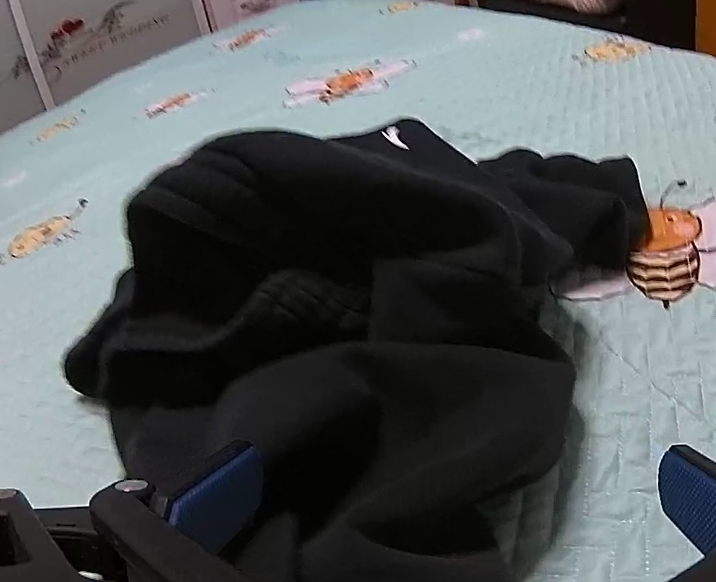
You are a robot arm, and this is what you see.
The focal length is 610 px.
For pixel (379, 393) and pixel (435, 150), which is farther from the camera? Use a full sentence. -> Between pixel (435, 150) and pixel (379, 393), the one that lies farther from the camera is pixel (435, 150).
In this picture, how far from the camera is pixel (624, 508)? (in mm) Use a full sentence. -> Relative to the camera, pixel (624, 508) sits at a depth of 242 mm.
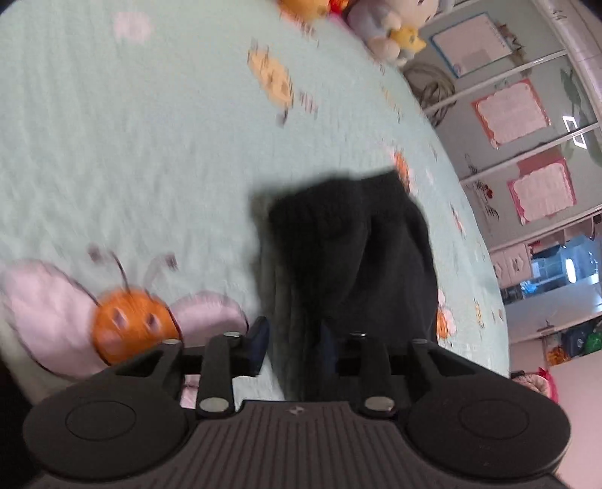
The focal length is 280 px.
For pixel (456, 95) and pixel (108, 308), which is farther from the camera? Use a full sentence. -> Between pixel (108, 308) and pixel (456, 95), the one that lies farther from the camera is pixel (456, 95).
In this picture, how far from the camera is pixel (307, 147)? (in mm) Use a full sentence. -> Relative to the camera, pixel (307, 147) sits at a depth of 296 mm.
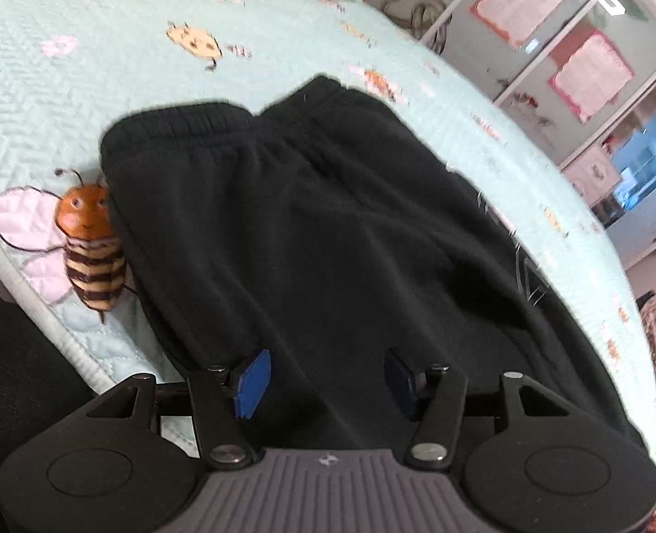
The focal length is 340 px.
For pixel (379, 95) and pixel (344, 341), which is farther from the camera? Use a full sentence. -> Between pixel (344, 341) and pixel (379, 95), the one that lies farther from the camera is pixel (379, 95).
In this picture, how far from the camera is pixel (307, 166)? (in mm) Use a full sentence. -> Relative to the camera, pixel (307, 166) sits at a depth of 274 mm.
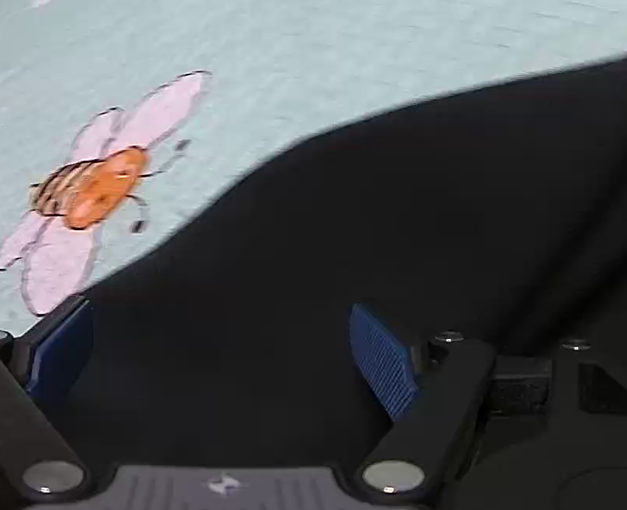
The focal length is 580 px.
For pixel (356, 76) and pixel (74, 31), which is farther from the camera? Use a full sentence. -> Between pixel (74, 31) and pixel (356, 76), the one that lies farther from the camera is pixel (74, 31).
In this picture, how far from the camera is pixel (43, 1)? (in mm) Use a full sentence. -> Relative to the camera, pixel (43, 1) sits at a depth of 667 mm.
